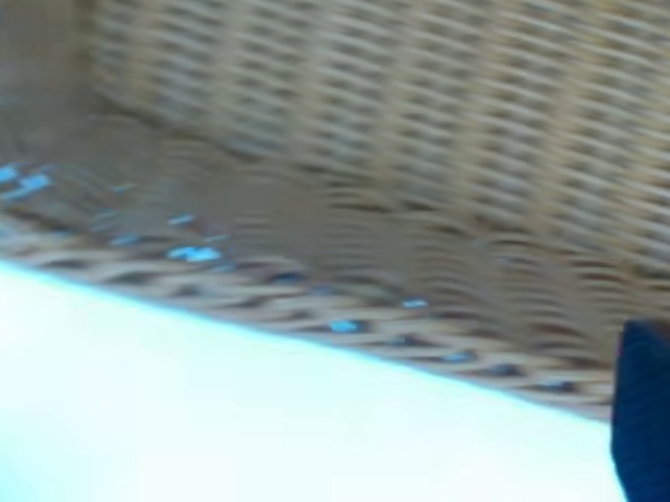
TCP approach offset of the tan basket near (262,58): 15.8cm
